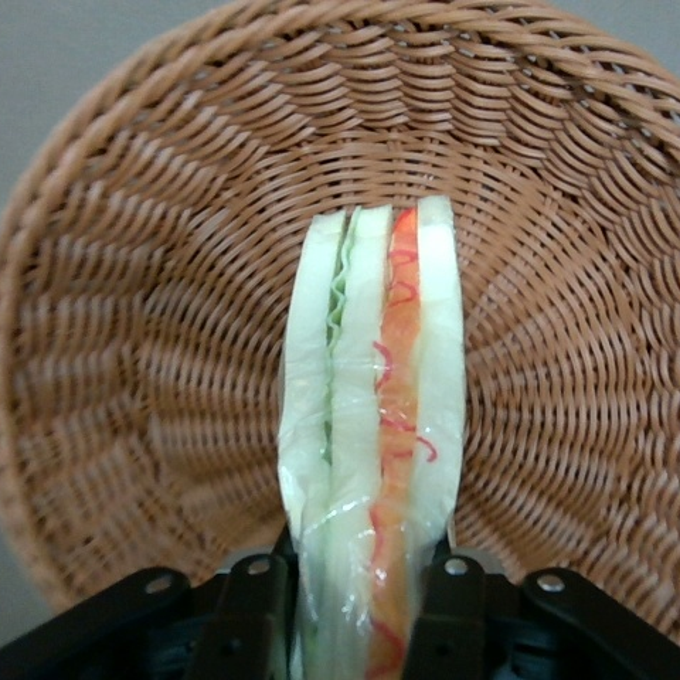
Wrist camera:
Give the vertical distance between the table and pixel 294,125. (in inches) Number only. 0.8
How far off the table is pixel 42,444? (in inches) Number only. 1.7
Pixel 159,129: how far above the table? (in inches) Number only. 1.7
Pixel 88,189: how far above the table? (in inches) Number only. 1.8
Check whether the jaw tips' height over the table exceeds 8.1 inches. no
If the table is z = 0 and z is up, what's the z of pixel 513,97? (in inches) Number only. 1.5
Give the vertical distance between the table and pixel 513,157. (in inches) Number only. 0.6
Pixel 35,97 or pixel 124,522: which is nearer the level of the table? pixel 35,97
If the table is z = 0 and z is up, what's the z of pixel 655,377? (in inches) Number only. 0.7
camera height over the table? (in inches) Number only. 9.5
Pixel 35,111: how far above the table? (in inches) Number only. 0.0
